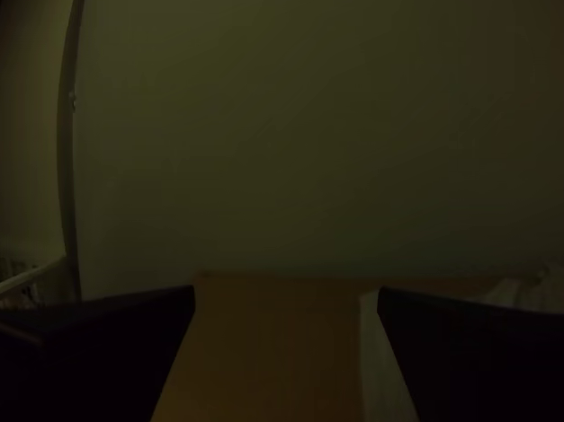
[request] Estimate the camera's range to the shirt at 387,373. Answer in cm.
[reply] 27 cm
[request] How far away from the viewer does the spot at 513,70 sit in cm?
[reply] 47 cm
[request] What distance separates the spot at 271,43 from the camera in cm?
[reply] 53 cm
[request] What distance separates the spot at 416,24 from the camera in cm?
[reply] 49 cm
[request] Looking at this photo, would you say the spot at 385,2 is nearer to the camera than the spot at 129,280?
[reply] Yes
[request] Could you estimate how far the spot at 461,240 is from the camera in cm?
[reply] 55 cm
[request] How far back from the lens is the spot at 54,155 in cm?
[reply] 63 cm
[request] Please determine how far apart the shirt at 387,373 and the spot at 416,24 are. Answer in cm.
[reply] 59 cm
